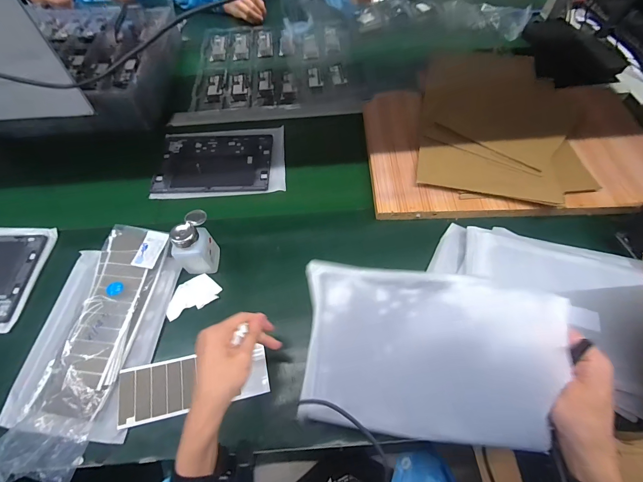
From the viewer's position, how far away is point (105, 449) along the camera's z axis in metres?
0.43

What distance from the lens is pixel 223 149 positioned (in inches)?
28.32

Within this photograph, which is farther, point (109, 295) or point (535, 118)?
point (535, 118)

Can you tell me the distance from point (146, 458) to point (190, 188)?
47.9cm

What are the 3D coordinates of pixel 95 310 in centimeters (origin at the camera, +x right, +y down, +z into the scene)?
(-36.6, 11.2, 49.7)

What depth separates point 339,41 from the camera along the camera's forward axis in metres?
0.92

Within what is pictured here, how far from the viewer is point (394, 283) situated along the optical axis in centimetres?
38.3

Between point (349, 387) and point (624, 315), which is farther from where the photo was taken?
point (624, 315)

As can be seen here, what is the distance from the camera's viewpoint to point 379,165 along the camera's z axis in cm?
64.2

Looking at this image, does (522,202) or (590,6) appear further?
(590,6)

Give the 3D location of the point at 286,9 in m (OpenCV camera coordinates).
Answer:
(-0.116, -0.759, 1.007)

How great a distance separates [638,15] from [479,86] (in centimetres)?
63.3

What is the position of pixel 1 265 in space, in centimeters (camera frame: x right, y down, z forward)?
(-59.4, 4.5, 56.6)

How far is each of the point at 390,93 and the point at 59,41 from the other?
854 millimetres

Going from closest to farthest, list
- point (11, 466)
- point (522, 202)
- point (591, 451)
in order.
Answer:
1. point (591, 451)
2. point (11, 466)
3. point (522, 202)

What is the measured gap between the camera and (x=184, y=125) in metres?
0.76

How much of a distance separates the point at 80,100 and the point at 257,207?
0.44m

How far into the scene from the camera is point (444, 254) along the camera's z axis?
0.56m

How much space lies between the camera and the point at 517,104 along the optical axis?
68.0 cm

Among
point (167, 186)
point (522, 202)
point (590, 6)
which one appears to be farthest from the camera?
point (590, 6)

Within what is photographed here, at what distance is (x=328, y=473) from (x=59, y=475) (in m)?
0.41

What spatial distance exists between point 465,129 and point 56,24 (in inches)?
43.15

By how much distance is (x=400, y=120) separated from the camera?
0.71 metres
